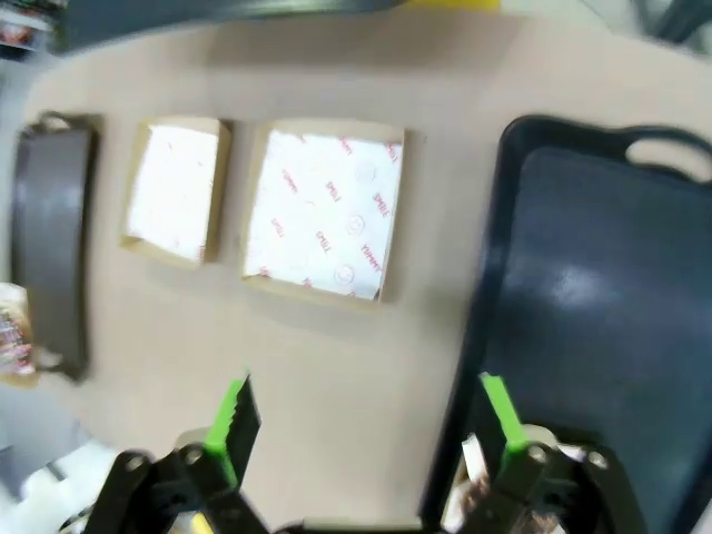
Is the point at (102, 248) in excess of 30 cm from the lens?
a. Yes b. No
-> a. Yes
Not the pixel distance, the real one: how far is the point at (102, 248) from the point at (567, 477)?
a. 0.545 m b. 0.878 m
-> a. 0.545 m
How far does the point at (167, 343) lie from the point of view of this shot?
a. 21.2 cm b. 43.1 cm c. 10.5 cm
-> b. 43.1 cm
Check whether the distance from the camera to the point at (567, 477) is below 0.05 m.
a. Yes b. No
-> b. No
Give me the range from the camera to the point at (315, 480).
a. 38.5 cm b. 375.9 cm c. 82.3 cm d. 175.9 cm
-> a. 38.5 cm
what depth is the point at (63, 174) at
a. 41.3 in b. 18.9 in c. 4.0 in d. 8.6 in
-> b. 18.9 in
